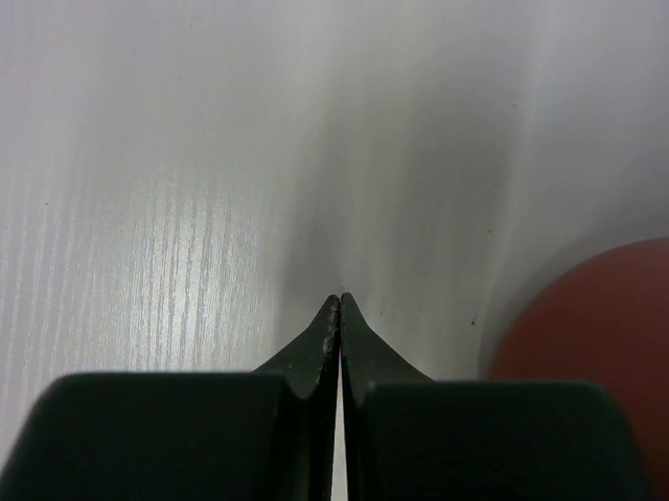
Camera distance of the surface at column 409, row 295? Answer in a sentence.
In camera coordinates, the surface at column 409, row 295 has a depth of 0.153 m.
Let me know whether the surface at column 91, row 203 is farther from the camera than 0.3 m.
no
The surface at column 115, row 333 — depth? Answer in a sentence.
The surface at column 115, row 333 appears at a camera distance of 0.141 m.
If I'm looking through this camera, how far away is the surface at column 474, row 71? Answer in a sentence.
The distance between the lens and the surface at column 474, row 71 is 0.146 m.
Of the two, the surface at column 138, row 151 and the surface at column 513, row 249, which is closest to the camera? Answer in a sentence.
Checking the surface at column 138, row 151 against the surface at column 513, row 249, the one with less depth is the surface at column 138, row 151.
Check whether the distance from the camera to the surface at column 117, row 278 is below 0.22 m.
yes
